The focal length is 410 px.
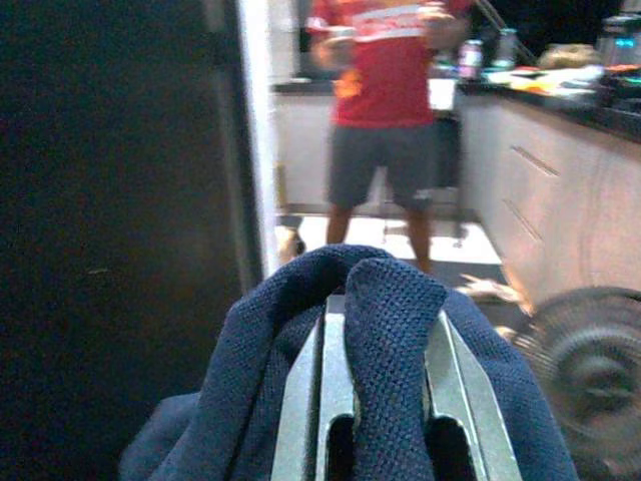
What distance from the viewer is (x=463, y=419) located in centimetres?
6.6

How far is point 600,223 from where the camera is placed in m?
1.085

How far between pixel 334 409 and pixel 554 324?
27.41 inches

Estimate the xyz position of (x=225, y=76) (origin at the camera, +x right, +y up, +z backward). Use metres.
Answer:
(-0.255, 0.429, -1.053)

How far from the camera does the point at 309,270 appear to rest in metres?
0.105

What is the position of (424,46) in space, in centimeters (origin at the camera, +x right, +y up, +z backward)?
(31.0, 60.5, -125.5)

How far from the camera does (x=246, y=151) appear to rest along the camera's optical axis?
115.0cm

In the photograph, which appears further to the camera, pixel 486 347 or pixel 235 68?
pixel 235 68

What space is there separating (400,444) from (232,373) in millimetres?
43

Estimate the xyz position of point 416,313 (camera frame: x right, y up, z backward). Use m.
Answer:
(0.017, -0.013, -0.076)

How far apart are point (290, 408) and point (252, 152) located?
1.161 metres

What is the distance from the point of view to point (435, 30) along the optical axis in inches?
44.91

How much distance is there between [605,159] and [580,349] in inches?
27.36

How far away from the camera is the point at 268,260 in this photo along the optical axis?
137.7cm

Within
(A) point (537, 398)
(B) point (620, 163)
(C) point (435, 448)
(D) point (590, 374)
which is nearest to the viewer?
(C) point (435, 448)

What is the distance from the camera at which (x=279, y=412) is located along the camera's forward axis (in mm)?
87

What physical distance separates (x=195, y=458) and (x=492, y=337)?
0.073 meters

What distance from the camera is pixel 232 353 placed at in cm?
9.3

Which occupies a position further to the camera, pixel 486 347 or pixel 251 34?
pixel 251 34

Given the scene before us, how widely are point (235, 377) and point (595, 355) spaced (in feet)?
2.285

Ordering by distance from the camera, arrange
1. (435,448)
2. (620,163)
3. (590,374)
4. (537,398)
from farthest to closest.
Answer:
(620,163) > (590,374) > (537,398) > (435,448)

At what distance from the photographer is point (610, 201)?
3.433 ft

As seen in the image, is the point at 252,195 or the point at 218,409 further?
the point at 252,195
